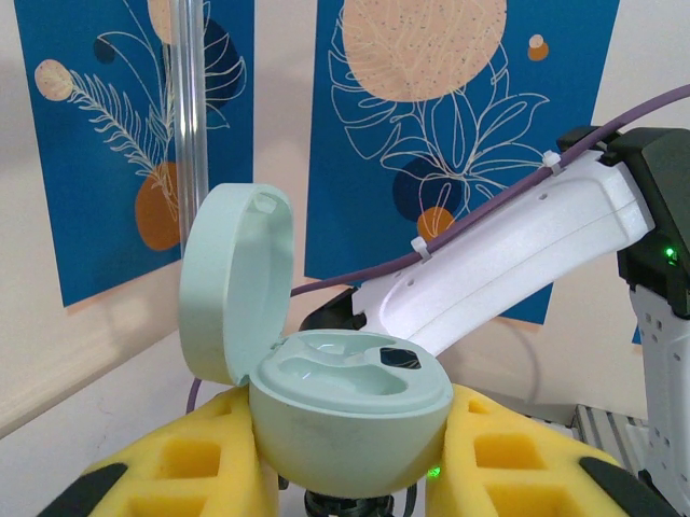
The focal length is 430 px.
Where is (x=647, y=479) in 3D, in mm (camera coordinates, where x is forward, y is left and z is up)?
(360, -258, -192)

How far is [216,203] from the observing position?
0.07m

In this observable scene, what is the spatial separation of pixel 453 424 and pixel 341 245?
2.244 feet

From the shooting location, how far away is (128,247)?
2.316 feet

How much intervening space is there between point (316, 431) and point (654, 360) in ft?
1.06

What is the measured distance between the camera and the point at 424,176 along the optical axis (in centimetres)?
67.3

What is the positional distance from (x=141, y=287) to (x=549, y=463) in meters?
0.79

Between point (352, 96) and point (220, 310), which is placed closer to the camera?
point (220, 310)

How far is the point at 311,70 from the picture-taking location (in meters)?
0.69

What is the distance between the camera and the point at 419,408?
70 mm

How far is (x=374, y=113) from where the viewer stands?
675mm

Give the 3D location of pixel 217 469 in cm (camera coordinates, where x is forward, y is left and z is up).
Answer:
(6.9, 2.1, -3.5)

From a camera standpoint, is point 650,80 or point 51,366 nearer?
point 650,80

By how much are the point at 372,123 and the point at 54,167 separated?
45.9 cm

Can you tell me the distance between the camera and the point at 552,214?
238mm

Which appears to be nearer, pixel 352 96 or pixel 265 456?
pixel 265 456

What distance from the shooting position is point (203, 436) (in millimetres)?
69
